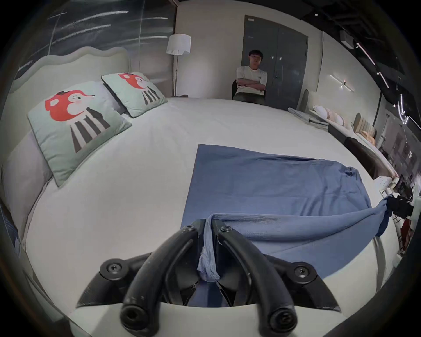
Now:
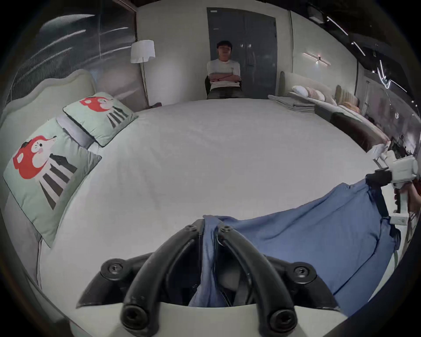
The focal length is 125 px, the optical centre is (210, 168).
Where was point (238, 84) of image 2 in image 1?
[262, 93]
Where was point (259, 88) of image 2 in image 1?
[282, 102]
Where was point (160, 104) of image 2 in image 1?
[187, 96]
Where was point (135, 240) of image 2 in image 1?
[158, 181]
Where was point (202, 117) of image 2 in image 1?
[226, 113]
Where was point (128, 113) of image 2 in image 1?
[160, 96]
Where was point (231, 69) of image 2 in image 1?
[258, 78]
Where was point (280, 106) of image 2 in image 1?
[297, 119]
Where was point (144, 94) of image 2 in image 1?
[173, 84]
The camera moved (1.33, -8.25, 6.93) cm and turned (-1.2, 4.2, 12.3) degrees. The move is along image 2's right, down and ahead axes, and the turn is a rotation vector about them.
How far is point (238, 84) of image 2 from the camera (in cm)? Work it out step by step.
Same point in image 1: (262, 93)
Lens distortion: too large to triangulate
Estimated depth ~ 129.2 cm
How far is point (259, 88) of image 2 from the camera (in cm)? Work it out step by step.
Same point in image 1: (282, 102)
Lens distortion: too large to triangulate
Estimated depth ~ 222.0 cm
